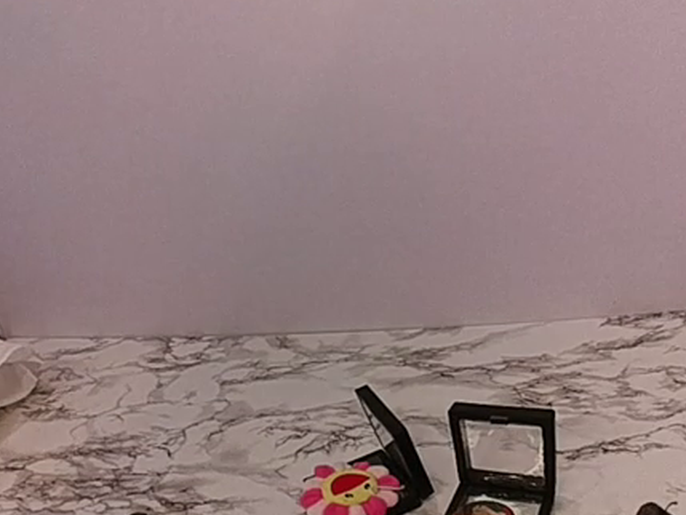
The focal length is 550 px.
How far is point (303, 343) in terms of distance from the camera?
66.2cm

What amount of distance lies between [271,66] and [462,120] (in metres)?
0.219

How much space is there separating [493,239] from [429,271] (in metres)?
0.082

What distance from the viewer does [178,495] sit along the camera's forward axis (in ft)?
1.380

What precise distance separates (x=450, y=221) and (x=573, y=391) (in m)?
0.225

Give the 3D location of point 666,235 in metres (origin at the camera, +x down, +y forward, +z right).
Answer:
(-0.024, 0.509, 0.342)

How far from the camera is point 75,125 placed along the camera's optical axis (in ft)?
2.256

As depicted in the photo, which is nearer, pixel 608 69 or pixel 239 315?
pixel 608 69

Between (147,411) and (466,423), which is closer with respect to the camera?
(466,423)

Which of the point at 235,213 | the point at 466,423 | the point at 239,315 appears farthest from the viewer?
the point at 239,315

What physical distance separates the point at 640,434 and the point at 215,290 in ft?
1.745

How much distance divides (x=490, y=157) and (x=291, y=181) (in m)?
0.224

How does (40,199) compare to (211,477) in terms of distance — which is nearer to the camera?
(211,477)

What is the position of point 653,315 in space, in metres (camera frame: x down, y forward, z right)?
(0.064, 0.534, 0.342)

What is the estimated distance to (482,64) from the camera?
512 mm

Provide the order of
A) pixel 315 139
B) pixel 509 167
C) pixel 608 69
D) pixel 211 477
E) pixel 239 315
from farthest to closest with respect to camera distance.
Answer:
pixel 239 315 → pixel 315 139 → pixel 509 167 → pixel 608 69 → pixel 211 477

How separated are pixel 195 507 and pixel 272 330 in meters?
0.319

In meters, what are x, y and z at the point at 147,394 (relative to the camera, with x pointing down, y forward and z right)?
(0.159, 0.603, -0.231)

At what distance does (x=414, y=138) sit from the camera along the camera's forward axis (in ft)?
1.836

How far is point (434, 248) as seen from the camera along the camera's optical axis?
0.596 meters

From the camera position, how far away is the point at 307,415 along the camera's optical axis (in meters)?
0.507

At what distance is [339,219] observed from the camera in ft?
2.026

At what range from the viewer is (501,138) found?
0.532m
